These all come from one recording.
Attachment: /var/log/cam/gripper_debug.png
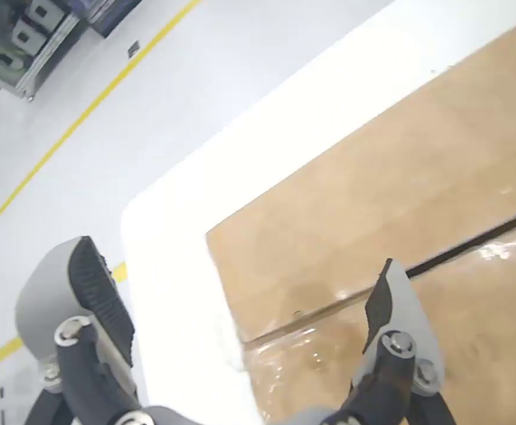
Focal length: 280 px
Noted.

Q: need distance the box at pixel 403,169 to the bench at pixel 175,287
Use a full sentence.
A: The vector from the box at pixel 403,169 to the bench at pixel 175,287 has a length of 0.42 meters.
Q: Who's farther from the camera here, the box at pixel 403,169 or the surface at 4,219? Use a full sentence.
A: Of the pair the box at pixel 403,169 and the surface at 4,219, the one farther out is the surface at 4,219.
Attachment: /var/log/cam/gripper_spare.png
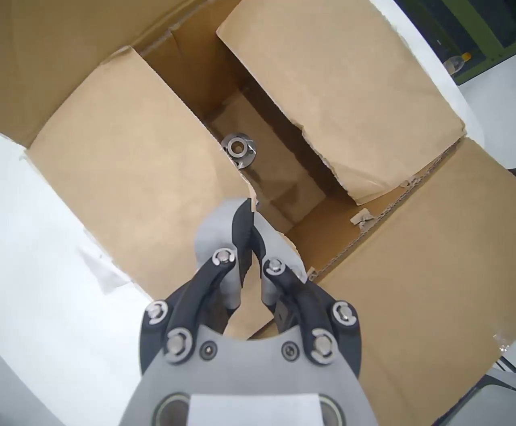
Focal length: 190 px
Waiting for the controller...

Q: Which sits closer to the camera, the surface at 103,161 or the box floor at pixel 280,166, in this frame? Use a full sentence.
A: Weighing the surface at 103,161 against the box floor at pixel 280,166 for camera distance, the nearer is the surface at 103,161.
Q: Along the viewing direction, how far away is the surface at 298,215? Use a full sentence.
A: As far as I can tell, the surface at 298,215 is 0.31 meters from the camera.
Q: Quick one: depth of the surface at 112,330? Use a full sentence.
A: The surface at 112,330 appears at a camera distance of 0.31 meters.
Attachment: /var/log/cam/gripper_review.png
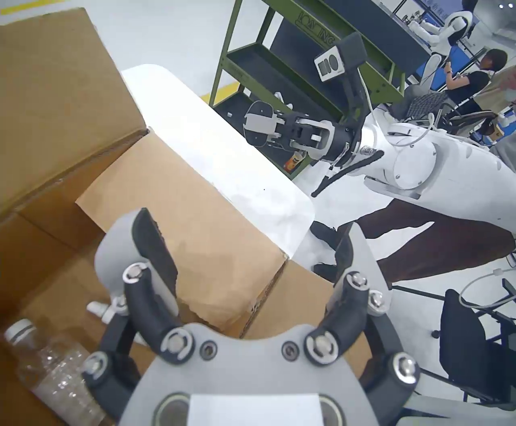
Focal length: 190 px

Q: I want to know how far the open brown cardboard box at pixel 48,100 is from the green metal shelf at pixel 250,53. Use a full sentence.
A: The distance separating the open brown cardboard box at pixel 48,100 and the green metal shelf at pixel 250,53 is roughly 1.22 meters.
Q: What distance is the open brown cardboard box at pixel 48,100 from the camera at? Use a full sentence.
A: The distance from the camera to the open brown cardboard box at pixel 48,100 is 0.15 meters.
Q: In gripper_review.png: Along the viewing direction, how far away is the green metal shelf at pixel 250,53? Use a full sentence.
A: From where the picture was taken, the green metal shelf at pixel 250,53 is about 1.04 meters away.
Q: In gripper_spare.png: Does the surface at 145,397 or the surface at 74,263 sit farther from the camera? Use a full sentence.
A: Between the surface at 74,263 and the surface at 145,397, the one that lies farther from the camera is the surface at 74,263.
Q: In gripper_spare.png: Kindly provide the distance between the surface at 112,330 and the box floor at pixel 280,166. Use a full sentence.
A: The segment joining the surface at 112,330 and the box floor at pixel 280,166 has a length of 0.39 meters.
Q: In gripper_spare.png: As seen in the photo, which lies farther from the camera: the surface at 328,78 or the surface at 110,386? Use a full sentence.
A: Between the surface at 328,78 and the surface at 110,386, the one lying at greater depth is the surface at 110,386.
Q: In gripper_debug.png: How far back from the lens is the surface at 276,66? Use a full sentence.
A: From the lens, the surface at 276,66 is about 1.40 meters away.
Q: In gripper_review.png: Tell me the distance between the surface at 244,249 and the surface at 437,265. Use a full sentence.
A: The surface at 244,249 and the surface at 437,265 sit about 0.82 meters from each other.
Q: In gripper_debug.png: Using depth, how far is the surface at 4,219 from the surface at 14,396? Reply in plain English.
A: Straight-line distance, the surface at 4,219 to the surface at 14,396: 1.59 meters.
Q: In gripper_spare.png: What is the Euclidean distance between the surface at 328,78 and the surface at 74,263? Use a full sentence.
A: As the crow flies, the surface at 328,78 to the surface at 74,263 is 0.43 meters.
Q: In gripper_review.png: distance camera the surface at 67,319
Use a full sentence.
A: As far as I can tell, the surface at 67,319 is 0.25 meters from the camera.
